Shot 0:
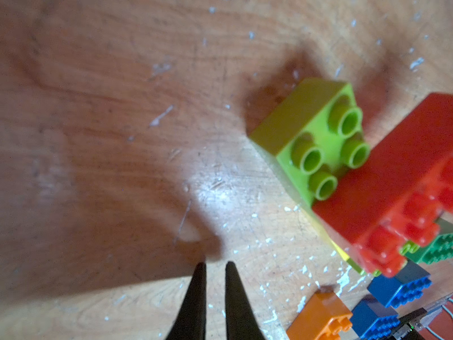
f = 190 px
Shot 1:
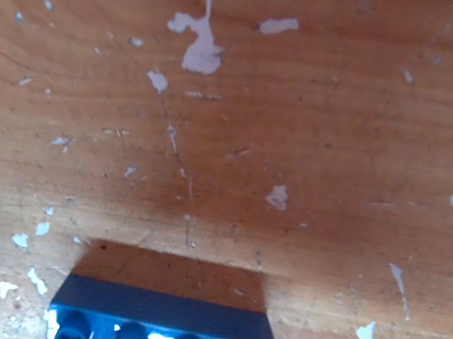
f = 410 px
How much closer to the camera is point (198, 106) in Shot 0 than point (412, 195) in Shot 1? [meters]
0.064 m.
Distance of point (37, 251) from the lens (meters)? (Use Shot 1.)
0.122 m.
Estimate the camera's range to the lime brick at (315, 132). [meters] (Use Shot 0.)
0.064 m.
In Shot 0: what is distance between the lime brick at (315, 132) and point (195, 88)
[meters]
0.041 m.
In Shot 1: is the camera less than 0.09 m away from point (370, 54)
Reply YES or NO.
NO.
